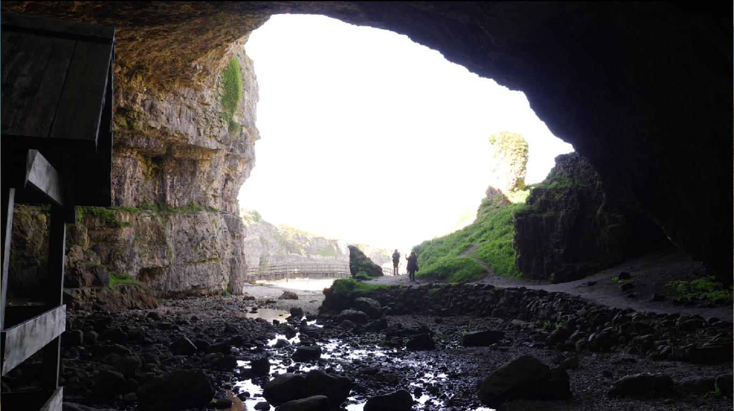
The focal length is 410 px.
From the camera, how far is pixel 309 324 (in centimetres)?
1727

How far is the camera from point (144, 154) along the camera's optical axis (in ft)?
77.6

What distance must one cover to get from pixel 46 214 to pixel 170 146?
955cm

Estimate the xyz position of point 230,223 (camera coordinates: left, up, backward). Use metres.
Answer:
(10.12, -1.37, -30.62)

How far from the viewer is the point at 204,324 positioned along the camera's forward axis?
15.0 metres

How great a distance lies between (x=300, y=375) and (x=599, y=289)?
467 inches

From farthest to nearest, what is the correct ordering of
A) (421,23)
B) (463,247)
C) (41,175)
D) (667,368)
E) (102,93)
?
(463,247)
(421,23)
(667,368)
(41,175)
(102,93)

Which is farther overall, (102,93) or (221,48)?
(221,48)

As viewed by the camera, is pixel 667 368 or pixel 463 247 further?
pixel 463 247

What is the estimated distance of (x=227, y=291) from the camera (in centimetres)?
2825

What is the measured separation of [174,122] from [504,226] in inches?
885

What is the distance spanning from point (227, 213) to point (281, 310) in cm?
1166

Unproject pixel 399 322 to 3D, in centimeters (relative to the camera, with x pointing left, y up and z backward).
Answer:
(-131, -466, -1636)

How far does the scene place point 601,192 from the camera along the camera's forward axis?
19.0 metres

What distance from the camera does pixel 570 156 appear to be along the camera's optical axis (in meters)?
23.5

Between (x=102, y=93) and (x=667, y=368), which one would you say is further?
(x=667, y=368)

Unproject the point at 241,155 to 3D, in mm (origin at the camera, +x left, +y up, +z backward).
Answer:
(9631, 3815, -31766)

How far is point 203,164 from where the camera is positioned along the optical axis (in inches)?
1062

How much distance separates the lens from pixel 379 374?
920 cm

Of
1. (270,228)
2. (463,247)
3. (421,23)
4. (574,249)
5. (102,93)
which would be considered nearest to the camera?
(102,93)

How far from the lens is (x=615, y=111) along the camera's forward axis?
9180mm

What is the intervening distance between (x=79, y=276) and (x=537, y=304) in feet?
57.9

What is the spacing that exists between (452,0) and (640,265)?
1327cm
